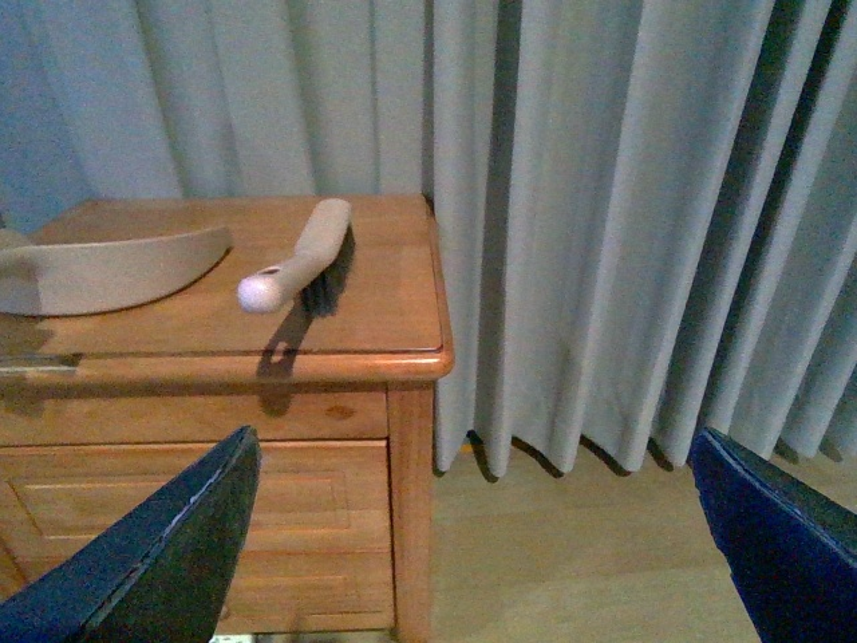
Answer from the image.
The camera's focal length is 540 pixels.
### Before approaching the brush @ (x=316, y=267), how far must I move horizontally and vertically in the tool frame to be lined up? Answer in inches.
Go 3.7 in to the left and 3.6 in down.

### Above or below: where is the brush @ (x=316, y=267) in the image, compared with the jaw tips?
In the image, the brush @ (x=316, y=267) is above the jaw tips.

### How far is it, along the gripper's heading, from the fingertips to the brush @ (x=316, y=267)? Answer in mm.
The brush @ (x=316, y=267) is 296 mm ahead.

